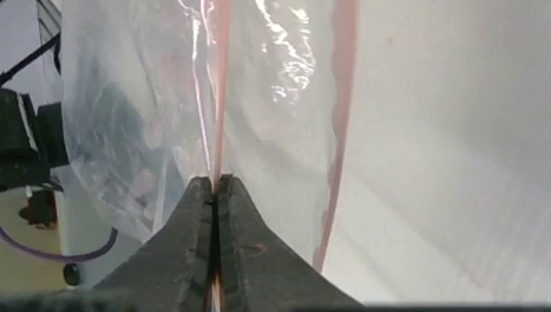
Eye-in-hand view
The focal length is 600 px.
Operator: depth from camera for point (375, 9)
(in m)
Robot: 0.225
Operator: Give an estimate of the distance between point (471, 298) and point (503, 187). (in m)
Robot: 0.048
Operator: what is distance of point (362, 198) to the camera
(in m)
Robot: 0.263
